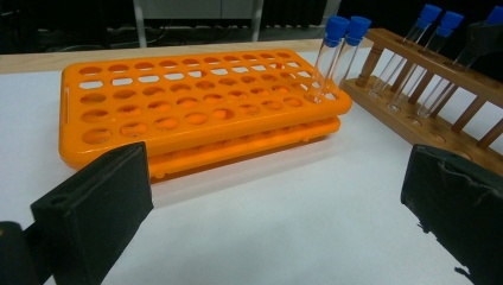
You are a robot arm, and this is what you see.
Prompt: Can you tell me whether the blue cap seen at [361, 23] or the wooden rack seen at [430, 131] is closer to the camera? Tell me briefly.
Response: The nearer one is the blue cap.

Prompt: What distance is there between the test tube seen at [430, 12] and the orange rack seen at [215, 107] in inches? No need to be exact. Tell me briefly.
Response: They're about 9 inches apart.

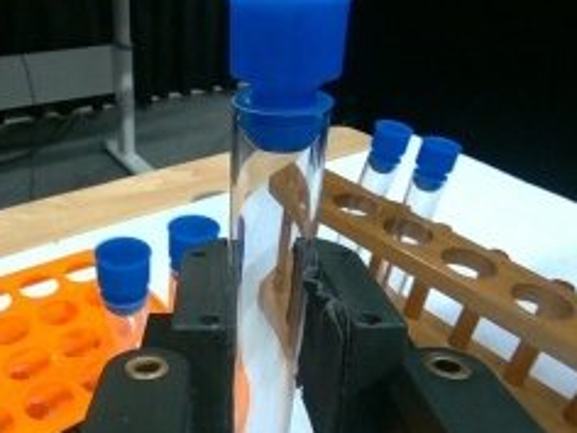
Prompt: Can you tell me whether the blue cap seen at [123, 253] or the test tube seen at [289, 20] is closer to the camera? Tell me briefly.
Response: The nearer one is the test tube.

Prompt: What distance is there between the test tube seen at [289, 20] and the blue cap seen at [123, 253] in inches? No need to be exact. Tell me briefly.
Response: They're about 4 inches apart.

